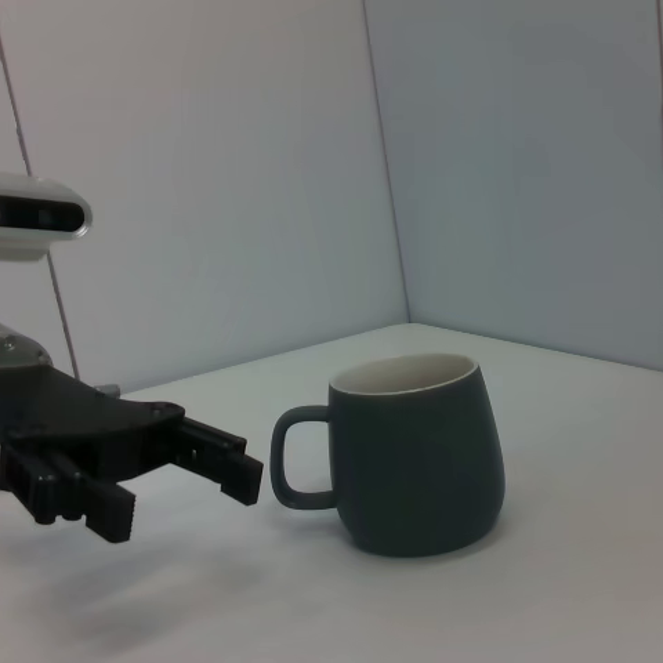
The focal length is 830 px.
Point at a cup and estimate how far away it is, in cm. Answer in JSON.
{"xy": [417, 470], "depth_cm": 42.6}
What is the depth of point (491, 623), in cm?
36.5
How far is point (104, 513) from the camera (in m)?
0.346
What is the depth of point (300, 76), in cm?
92.8
